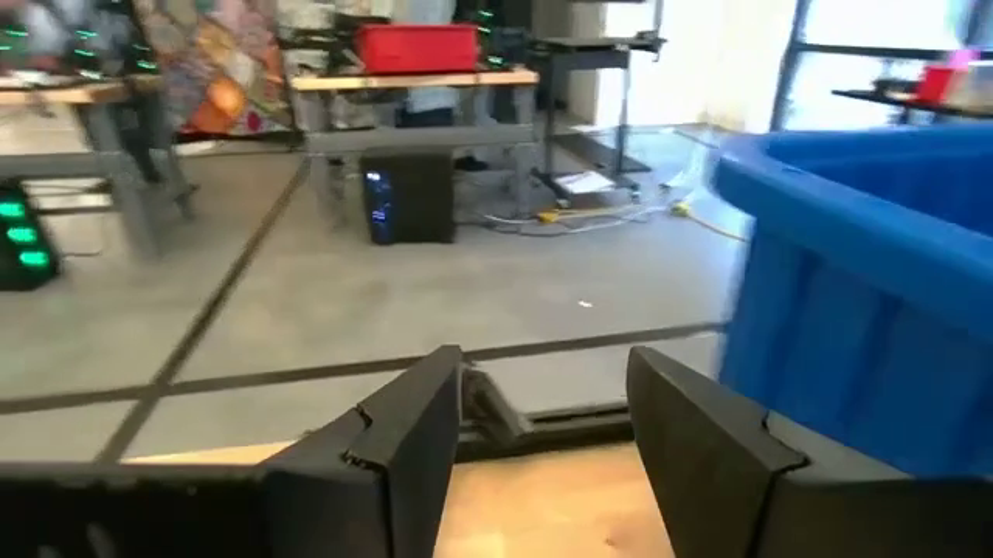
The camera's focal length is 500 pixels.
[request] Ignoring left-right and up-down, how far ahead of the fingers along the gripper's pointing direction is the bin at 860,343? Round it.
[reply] 4cm.
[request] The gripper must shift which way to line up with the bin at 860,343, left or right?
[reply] Right.
